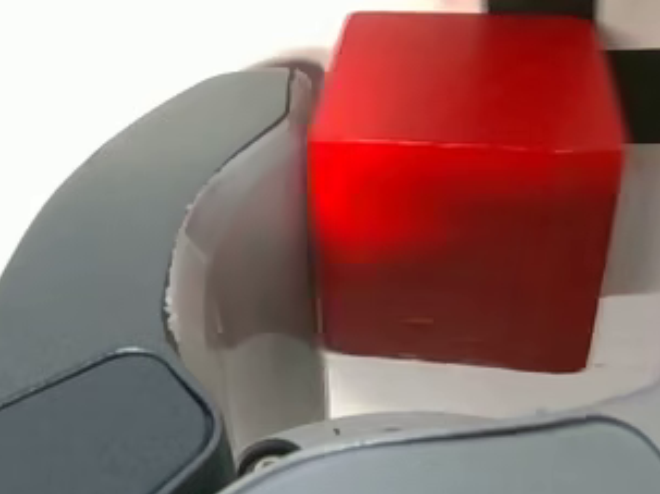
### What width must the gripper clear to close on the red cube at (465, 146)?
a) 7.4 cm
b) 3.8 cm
b)

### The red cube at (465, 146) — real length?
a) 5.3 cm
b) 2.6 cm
a)

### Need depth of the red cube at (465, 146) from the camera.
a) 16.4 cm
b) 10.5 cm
b)

